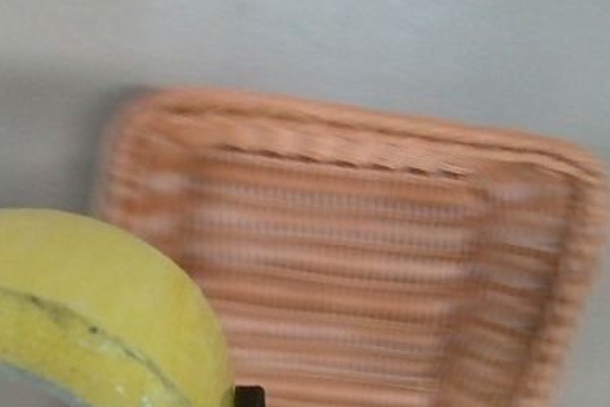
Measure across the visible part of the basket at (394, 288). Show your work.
True size ≈ 23.8 cm
Edges: (97, 197), (568, 348)
Size in the image = √((568 − 97)² + (348 − 197)²) = 495 px
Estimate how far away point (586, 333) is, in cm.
37.1
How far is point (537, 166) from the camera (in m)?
0.287
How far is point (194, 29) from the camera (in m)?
0.309
